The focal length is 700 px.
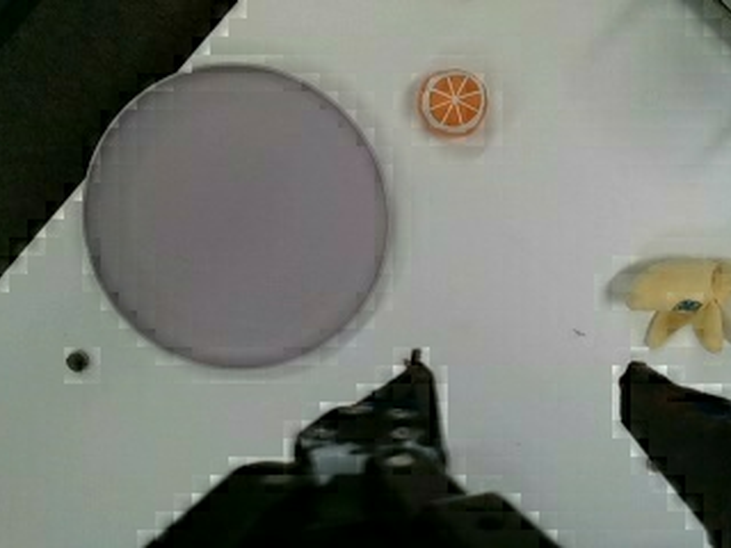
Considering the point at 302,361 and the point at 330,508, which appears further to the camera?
the point at 302,361

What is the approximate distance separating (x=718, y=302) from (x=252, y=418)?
14.42 inches

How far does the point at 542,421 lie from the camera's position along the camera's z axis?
1.770 feet

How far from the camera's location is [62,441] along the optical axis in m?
0.539

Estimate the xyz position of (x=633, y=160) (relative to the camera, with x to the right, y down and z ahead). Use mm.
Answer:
(210, -89, 543)

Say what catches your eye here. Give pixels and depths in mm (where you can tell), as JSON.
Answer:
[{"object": "orange slice", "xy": [453, 101], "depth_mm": 536}, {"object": "peeled banana", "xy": [704, 300], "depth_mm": 530}, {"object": "lilac plate", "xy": [236, 215]}]

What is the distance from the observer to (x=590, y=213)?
21.34 inches

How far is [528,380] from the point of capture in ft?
1.772

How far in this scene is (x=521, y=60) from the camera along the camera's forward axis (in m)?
0.544

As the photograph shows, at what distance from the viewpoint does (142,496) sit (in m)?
0.539

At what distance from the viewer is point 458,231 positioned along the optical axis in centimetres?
54.1

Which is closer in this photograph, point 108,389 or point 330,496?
point 330,496

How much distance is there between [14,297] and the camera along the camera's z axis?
1.772ft

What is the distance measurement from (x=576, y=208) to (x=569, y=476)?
206 millimetres

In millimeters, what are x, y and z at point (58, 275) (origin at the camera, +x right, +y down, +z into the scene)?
(-230, 1, 540)

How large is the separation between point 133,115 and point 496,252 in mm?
288

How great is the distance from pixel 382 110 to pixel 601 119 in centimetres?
17.2
